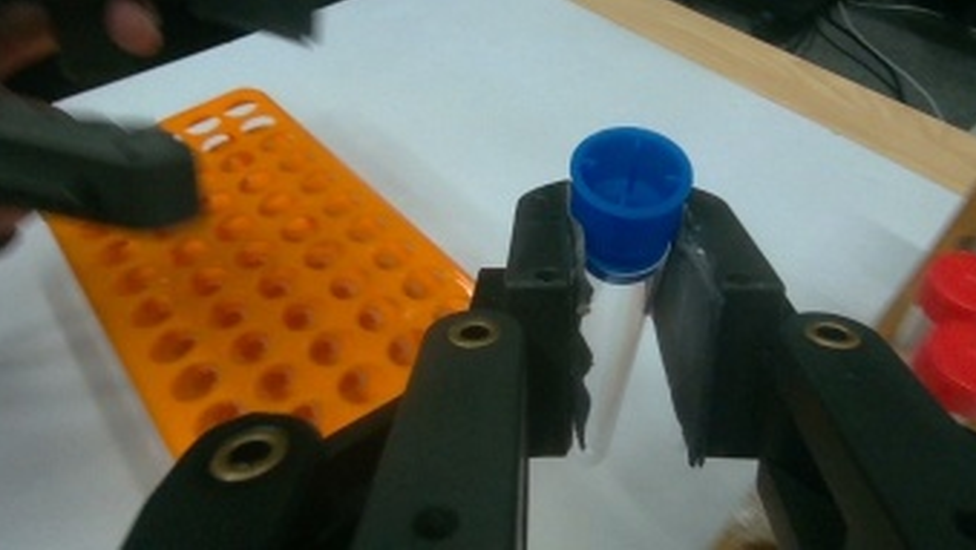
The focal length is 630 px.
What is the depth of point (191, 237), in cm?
28.8
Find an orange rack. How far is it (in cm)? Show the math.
Location: (292, 277)
Endpoints: (133, 381), (368, 185)
Span in the image = √((368 - 133)² + (381 - 185)²) = 306 px
Real span ≈ 12.6 cm
Distance = focal length · real span / span in the image = 630 · 12.6 / 306 = 25.9 cm
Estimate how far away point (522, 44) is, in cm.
50.0
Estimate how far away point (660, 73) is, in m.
0.468
